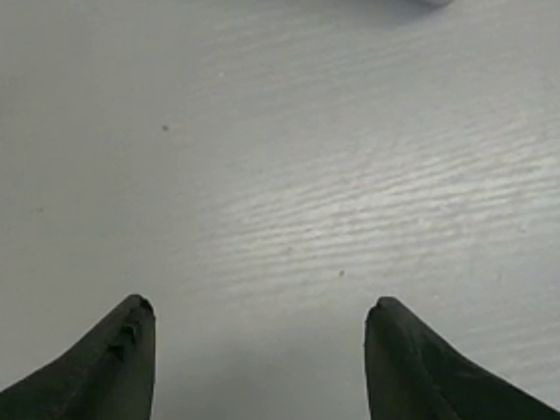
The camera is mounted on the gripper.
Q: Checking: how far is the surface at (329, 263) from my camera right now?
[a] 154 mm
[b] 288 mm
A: b
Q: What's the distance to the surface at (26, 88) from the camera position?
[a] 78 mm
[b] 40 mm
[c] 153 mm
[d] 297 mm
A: d
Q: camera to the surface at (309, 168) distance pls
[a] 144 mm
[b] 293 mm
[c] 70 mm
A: b
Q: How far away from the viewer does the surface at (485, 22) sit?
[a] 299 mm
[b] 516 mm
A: a
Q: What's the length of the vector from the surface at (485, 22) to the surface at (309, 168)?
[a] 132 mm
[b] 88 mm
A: b
